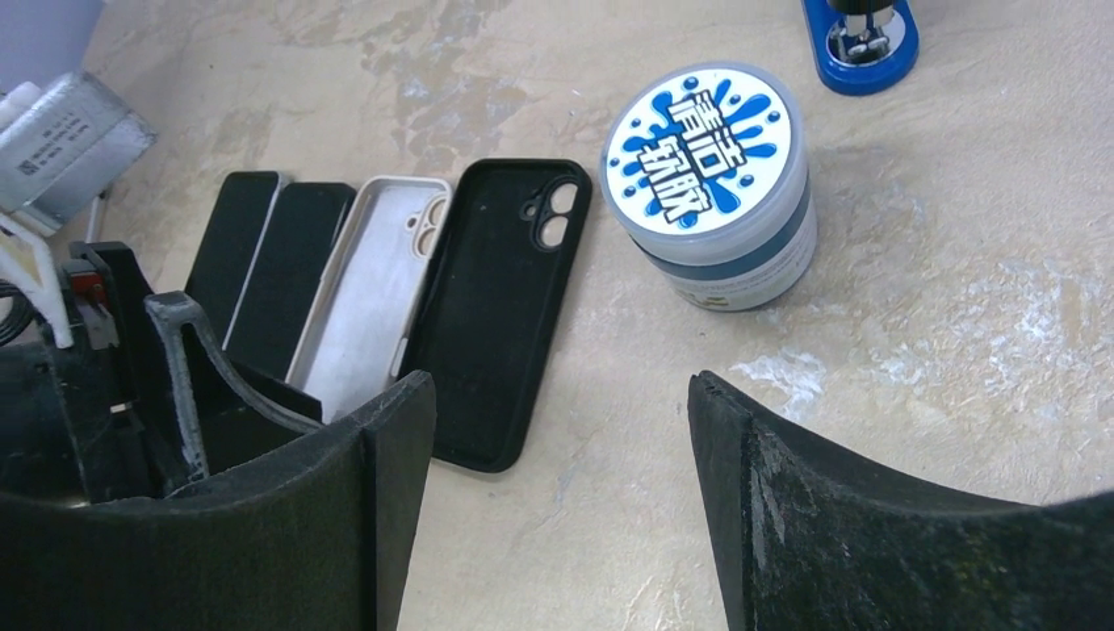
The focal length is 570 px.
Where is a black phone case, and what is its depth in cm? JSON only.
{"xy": [481, 331], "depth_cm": 27.6}
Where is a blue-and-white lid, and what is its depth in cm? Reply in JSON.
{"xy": [702, 137], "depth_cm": 17.7}
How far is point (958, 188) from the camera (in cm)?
20.4
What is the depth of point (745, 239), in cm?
17.0
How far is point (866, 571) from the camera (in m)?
0.06
